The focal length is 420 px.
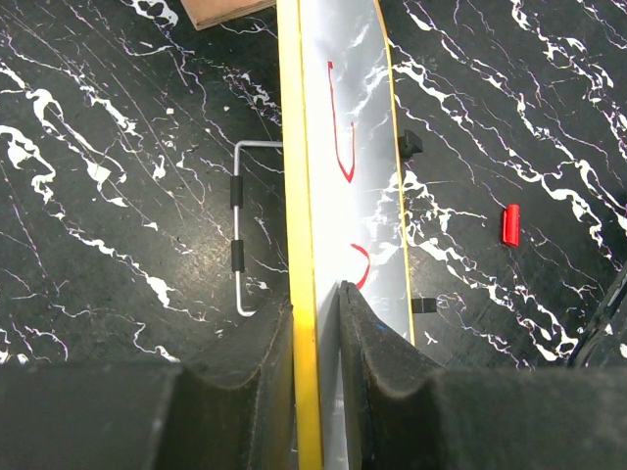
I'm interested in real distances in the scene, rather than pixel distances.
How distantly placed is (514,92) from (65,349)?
0.493m

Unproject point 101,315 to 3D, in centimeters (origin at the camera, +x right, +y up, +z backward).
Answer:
(-16.8, -6.4, -33.8)

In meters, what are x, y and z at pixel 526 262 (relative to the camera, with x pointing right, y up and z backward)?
(0.218, -0.029, -0.424)

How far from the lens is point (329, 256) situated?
0.134 metres

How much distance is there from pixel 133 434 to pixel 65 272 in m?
0.354

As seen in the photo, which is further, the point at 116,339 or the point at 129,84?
the point at 129,84

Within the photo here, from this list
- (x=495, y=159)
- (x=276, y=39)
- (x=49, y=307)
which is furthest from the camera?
(x=495, y=159)

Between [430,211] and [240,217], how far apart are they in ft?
0.598

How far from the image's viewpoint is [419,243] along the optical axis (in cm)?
40.4

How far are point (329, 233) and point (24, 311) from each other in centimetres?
30.4

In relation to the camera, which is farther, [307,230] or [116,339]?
[116,339]

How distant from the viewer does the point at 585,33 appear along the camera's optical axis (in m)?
0.485

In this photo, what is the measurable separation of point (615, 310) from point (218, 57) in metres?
0.478

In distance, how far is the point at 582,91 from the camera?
0.471 meters

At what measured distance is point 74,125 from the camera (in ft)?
1.167

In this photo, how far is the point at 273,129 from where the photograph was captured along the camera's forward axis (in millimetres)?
389

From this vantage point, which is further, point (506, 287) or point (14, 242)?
point (506, 287)

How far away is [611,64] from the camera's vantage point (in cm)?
48.6

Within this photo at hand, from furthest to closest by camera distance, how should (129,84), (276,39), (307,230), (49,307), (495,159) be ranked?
(495,159) > (276,39) > (129,84) > (49,307) > (307,230)

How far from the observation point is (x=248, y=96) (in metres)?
0.389

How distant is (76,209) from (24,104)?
9.7cm

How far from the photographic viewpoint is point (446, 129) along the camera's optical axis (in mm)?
428

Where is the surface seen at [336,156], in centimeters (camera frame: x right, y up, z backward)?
(0.9, 2.9, -15.4)
